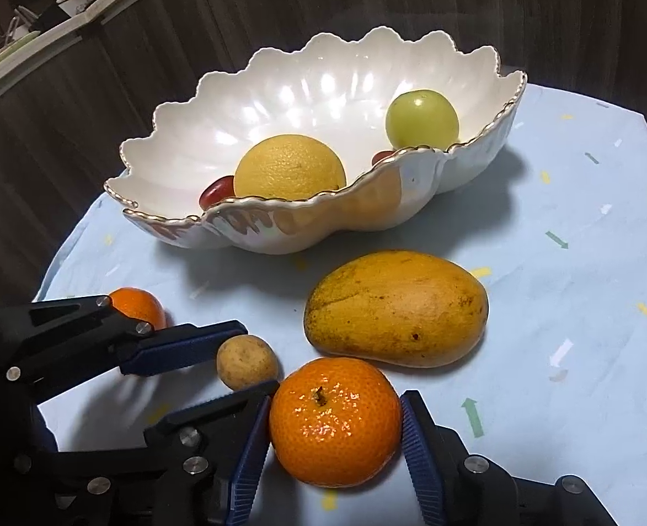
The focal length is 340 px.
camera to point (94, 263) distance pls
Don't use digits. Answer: ten inches
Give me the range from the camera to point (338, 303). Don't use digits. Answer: five inches
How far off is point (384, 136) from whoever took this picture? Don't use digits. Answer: ten inches
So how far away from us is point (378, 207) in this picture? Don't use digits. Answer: five inches
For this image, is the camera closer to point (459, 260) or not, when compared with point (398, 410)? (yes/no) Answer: no
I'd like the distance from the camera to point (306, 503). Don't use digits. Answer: four inches
